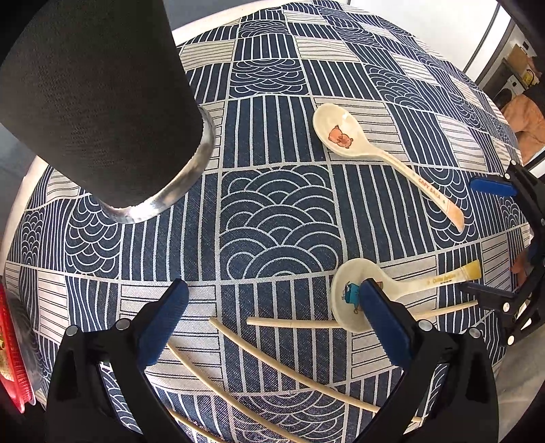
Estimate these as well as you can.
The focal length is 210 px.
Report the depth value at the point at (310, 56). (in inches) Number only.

7.3

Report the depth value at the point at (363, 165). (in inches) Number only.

5.5

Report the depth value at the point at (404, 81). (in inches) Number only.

7.0

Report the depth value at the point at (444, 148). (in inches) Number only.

5.9

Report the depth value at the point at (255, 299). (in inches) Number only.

4.5

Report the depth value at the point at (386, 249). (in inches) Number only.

4.8

